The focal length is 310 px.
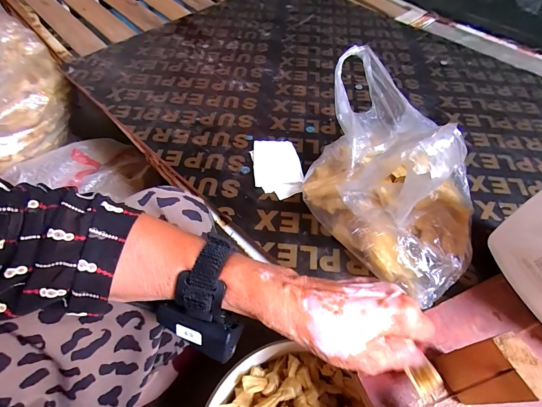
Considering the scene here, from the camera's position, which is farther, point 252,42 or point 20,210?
point 252,42

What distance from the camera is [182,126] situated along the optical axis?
49.1 cm

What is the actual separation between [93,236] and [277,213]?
21.7 cm

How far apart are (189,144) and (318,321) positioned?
34.7 cm

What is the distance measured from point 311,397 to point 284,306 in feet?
0.956

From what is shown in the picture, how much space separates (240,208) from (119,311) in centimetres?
17.6

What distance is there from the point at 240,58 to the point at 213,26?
0.484 ft

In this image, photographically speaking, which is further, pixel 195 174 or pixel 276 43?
pixel 276 43

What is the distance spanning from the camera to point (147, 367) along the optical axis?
1.033 feet

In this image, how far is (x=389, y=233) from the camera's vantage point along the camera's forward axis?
32.8 centimetres

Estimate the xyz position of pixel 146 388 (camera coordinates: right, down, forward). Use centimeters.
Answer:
(-19.7, 29.3, 48.6)

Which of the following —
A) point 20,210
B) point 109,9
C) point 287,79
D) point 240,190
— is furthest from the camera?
point 109,9

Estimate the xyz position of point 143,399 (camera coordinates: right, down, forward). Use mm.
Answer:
(-210, 323, 505)

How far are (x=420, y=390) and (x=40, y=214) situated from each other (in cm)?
32.6

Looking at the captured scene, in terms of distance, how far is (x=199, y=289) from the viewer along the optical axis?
0.218 m

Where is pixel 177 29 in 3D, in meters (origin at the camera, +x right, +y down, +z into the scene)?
(-0.206, -0.381, 0.674)

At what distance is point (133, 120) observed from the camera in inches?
19.43

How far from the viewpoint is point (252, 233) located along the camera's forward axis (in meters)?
0.377

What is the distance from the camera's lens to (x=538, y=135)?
0.494 meters

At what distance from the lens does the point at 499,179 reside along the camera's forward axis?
43.5 centimetres

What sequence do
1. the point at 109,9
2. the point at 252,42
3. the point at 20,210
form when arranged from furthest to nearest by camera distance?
the point at 109,9 → the point at 252,42 → the point at 20,210

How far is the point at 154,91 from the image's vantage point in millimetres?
540

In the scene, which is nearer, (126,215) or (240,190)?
(126,215)
